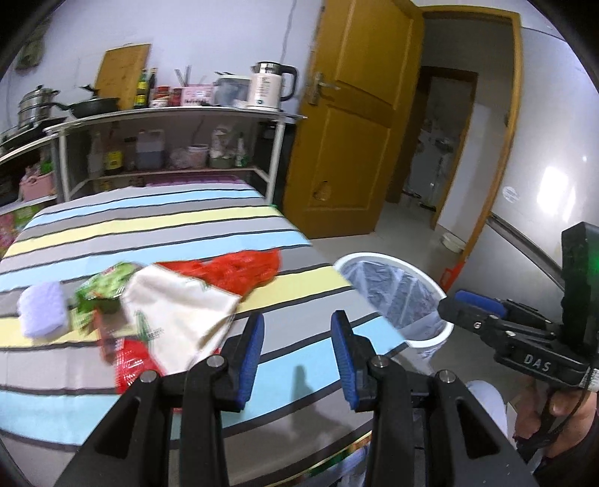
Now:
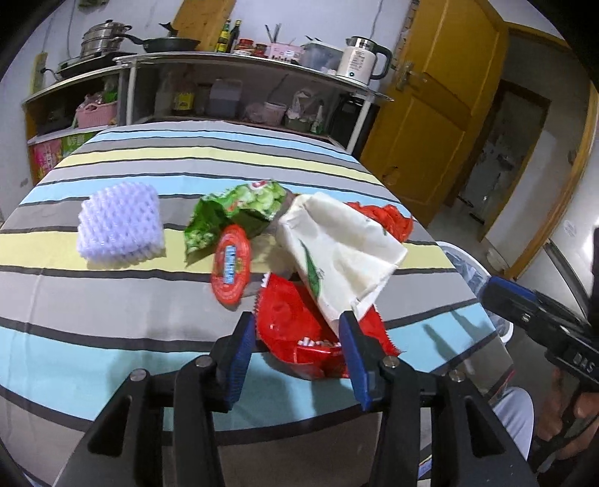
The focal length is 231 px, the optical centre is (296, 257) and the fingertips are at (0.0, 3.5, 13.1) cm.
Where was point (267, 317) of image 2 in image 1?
[123, 371]
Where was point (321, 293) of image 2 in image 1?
[153, 351]
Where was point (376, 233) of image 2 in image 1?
[196, 291]
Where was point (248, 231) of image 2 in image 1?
[106, 310]
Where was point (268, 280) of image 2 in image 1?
[123, 343]
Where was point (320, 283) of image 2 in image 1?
[152, 343]
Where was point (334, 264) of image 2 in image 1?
[173, 322]
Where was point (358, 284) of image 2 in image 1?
[193, 336]
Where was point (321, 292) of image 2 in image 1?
[152, 350]
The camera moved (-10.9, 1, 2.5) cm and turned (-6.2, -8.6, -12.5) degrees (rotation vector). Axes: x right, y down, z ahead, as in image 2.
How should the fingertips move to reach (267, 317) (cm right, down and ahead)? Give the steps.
Same point in image 1: (123, 371)
Lens distortion: too large to triangulate
Depth ≈ 12.1 cm
Right of the camera = (x - centre x) × depth / focal length = (267 - 296) × 12.1 / 231 = -1.5 cm
Down from the camera = (y - centre y) × depth / focal length = (317 - 257) × 12.1 / 231 = 3.1 cm
From the fingertips = (right, down, depth) - fingertips = (-1.5, 3.1, 12.1) - (0.0, 3.5, 13.1) = (-1.5, -0.4, -1.0) cm
Would the fingertips close on that exact spot? yes
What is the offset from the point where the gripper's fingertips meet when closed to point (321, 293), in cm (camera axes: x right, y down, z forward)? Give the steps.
Same point in image 1: (153, 351)
Lens distortion: too large to triangulate
Depth ≈ 13.0 cm
Right of the camera = (x - centre x) × depth / focal length = (321 - 296) × 13.0 / 231 = 1.4 cm
Down from the camera = (y - centre y) × depth / focal length = (293 - 257) × 13.0 / 231 = 2.0 cm
From the fingertips = (right, down, depth) - fingertips = (1.4, 2.0, 13.0) - (0.0, 3.5, 13.1) = (1.4, -1.5, -0.1) cm
Would the fingertips close on that exact spot? maybe
